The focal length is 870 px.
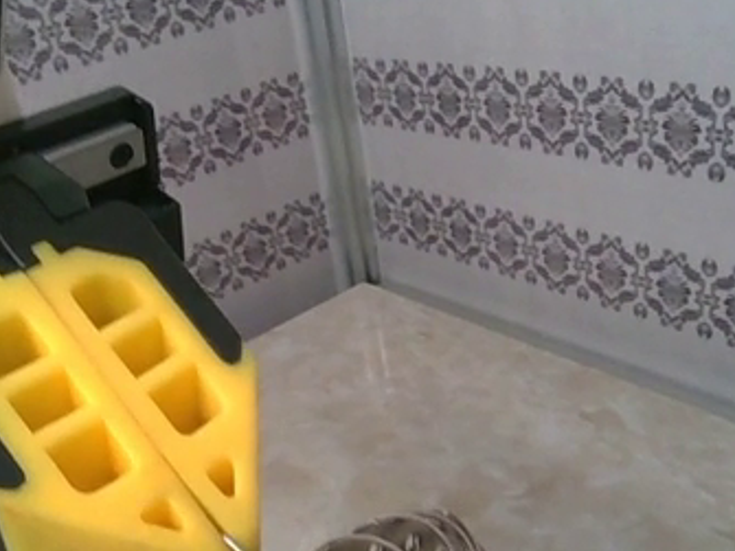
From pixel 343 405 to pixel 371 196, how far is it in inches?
11.86

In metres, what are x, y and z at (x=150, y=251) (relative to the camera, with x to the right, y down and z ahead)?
(-0.039, -0.004, 0.155)

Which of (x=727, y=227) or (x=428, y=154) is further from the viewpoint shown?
(x=428, y=154)

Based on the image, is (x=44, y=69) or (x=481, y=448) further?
(x=44, y=69)

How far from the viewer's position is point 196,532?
0.128m

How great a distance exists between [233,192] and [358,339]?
205 mm

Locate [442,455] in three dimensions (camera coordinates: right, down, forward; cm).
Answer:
(5.9, 14.4, 68.5)

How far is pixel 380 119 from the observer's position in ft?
3.052

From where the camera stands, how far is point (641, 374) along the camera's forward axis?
77.0 cm

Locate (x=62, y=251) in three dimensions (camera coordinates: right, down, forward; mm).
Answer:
(-53, -4, 149)

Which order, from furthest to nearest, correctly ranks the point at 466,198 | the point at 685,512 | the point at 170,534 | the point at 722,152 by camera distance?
1. the point at 466,198
2. the point at 722,152
3. the point at 685,512
4. the point at 170,534

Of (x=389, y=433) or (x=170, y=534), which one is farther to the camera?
(x=389, y=433)

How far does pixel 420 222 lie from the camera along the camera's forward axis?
0.944 metres

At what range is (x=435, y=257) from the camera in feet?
3.103

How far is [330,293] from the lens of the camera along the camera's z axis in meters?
1.030

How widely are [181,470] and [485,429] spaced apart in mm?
597

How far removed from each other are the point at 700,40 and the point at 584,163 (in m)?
0.144

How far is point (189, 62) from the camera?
0.850 metres

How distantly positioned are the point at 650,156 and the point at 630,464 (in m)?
0.240

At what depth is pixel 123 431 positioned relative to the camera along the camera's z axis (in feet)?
0.439

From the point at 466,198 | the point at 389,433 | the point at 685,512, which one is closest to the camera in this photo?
the point at 685,512

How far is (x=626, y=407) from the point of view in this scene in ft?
2.328

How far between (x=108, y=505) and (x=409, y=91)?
2.597ft
